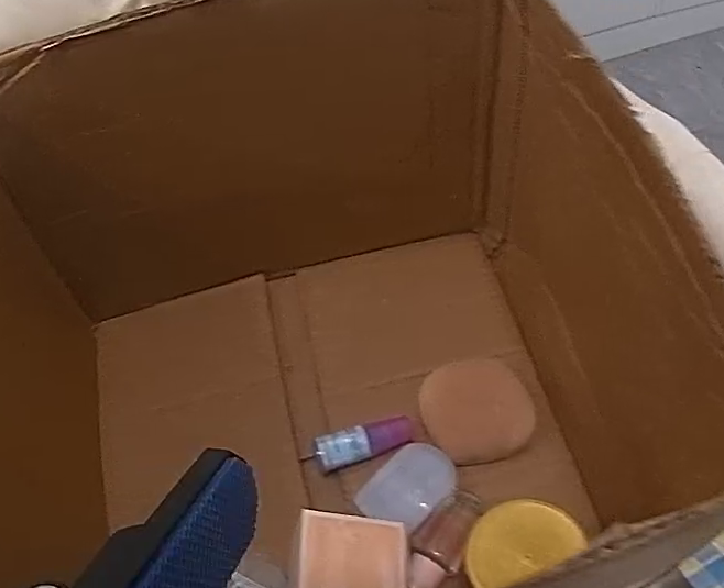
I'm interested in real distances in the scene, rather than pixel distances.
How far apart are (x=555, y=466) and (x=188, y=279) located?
0.855 ft

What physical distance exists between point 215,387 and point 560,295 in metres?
0.22

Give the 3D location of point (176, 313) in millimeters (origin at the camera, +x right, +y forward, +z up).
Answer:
(-128, 451, -14)

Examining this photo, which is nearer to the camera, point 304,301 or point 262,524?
point 262,524

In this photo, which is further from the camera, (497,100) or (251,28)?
(497,100)

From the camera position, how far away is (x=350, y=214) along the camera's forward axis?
0.43 metres

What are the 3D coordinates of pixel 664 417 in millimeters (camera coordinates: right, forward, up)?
(118, 247, -51)

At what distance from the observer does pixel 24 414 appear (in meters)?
0.32

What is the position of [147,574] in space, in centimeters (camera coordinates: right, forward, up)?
(-3.1, 8.3, -3.7)

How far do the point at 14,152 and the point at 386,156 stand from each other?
217 millimetres

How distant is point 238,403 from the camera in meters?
0.41

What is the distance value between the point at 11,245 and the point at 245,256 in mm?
156

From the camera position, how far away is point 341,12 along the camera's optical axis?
0.31 m

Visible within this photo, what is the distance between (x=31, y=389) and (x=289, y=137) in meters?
0.20

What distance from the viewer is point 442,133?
386 mm

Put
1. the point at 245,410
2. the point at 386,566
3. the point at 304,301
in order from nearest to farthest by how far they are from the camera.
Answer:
the point at 386,566 → the point at 245,410 → the point at 304,301

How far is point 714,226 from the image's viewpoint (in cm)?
31.7

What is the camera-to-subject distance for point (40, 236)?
14.97 inches

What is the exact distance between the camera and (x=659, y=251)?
0.737 ft

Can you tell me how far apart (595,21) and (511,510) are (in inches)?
44.66

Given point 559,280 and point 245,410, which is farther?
point 245,410

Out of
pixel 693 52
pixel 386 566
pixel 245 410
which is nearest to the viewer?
pixel 386 566

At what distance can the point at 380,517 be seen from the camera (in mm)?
344
